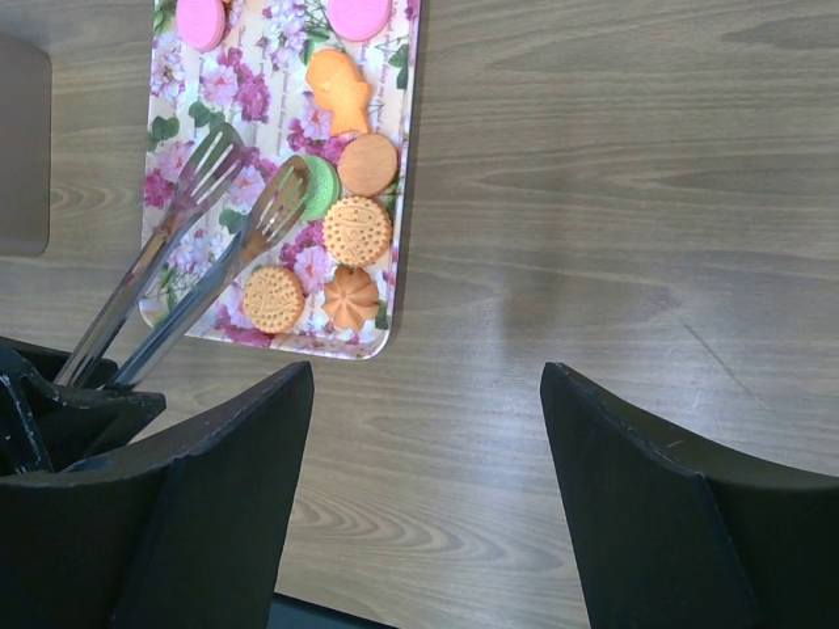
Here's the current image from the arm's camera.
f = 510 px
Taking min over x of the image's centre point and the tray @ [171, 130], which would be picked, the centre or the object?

the object

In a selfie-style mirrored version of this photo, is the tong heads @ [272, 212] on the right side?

yes

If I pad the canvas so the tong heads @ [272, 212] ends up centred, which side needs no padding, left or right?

right

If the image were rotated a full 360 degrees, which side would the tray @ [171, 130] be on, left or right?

left

